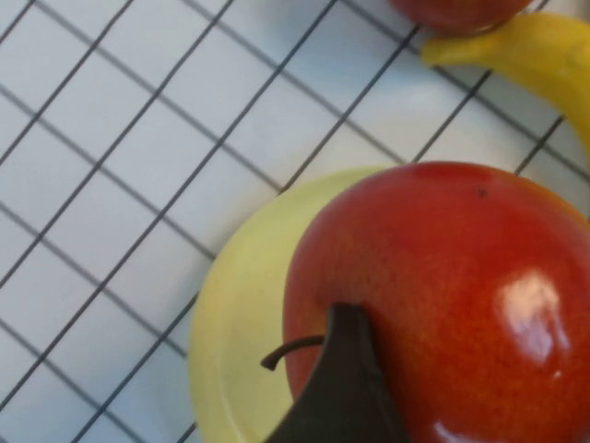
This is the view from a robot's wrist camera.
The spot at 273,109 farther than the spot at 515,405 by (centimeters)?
19 cm
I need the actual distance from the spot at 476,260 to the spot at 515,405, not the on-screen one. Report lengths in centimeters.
2 cm
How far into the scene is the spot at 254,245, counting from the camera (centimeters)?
27 cm
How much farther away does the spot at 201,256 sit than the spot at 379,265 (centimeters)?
18 cm
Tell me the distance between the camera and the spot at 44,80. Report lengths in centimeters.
29 cm
